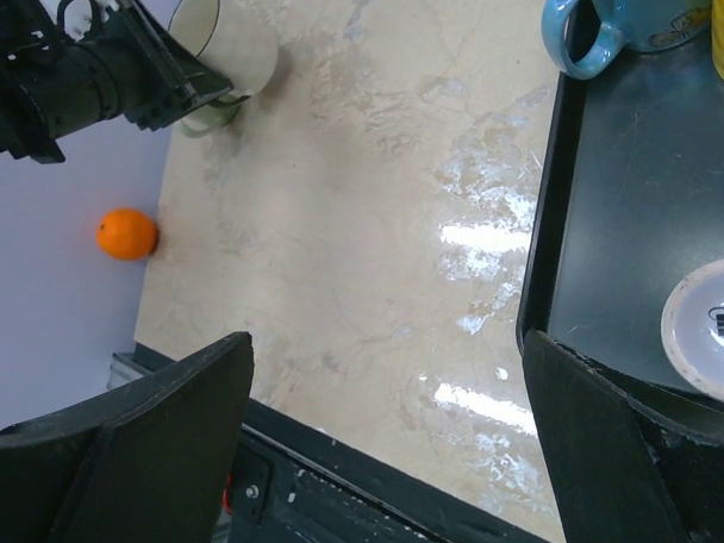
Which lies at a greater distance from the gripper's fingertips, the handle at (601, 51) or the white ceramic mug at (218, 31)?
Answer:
The white ceramic mug
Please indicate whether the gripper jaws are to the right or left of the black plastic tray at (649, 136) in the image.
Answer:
Left
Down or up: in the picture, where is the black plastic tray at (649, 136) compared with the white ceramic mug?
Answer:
Down
